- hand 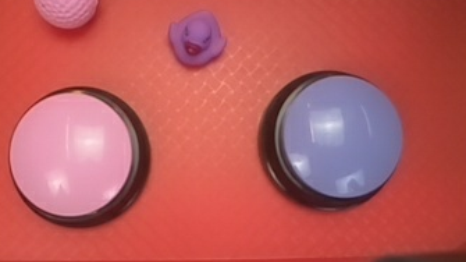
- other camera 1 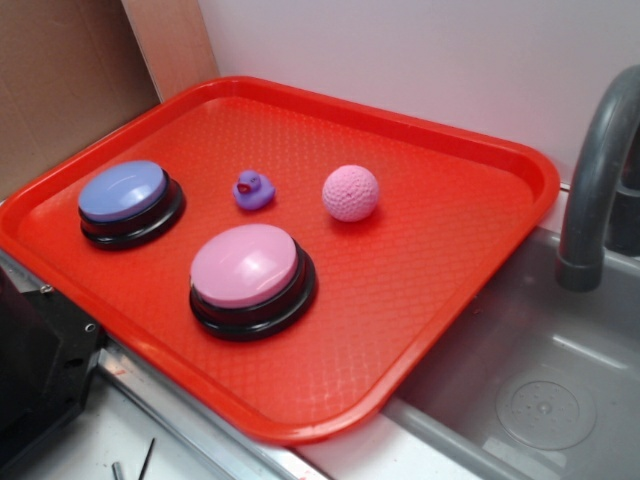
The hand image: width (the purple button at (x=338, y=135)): 0.073 metres
